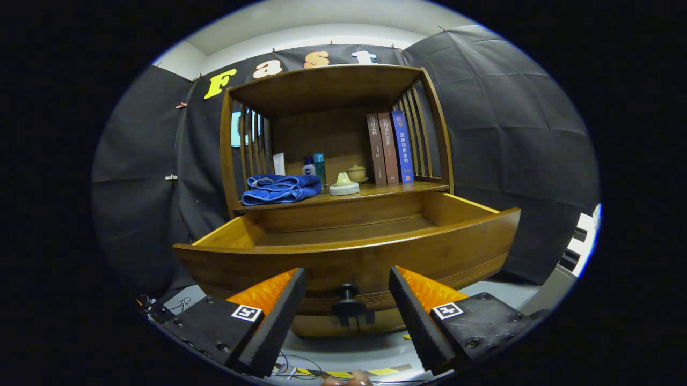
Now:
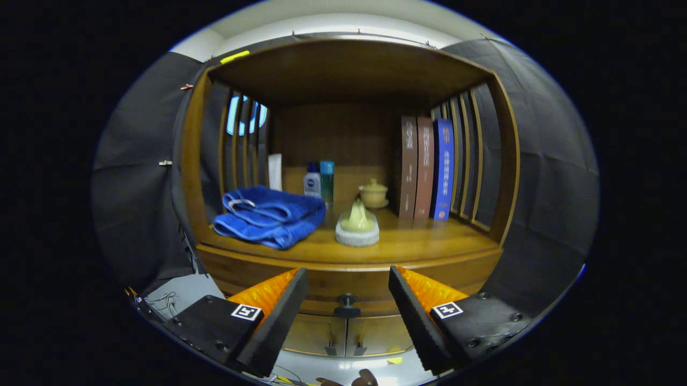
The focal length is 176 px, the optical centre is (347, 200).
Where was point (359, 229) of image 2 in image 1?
[344, 183]
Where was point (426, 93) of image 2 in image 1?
[386, 94]
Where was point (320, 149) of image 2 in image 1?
[312, 147]
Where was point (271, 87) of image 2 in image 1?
[270, 103]
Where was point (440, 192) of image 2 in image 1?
[402, 162]
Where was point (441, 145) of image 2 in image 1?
[397, 129]
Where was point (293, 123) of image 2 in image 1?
[288, 129]
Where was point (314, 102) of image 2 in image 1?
[302, 112]
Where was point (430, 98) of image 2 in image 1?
[390, 97]
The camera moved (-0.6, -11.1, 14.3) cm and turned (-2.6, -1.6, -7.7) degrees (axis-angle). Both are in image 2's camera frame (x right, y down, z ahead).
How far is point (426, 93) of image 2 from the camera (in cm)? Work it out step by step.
Same point in image 1: (386, 94)
Lens distortion: too large to triangulate
Depth by eye ≈ 33.3 cm
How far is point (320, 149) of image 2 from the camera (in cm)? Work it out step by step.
Same point in image 1: (312, 147)
Lens distortion: too large to triangulate
Depth by eye ≈ 51.1 cm
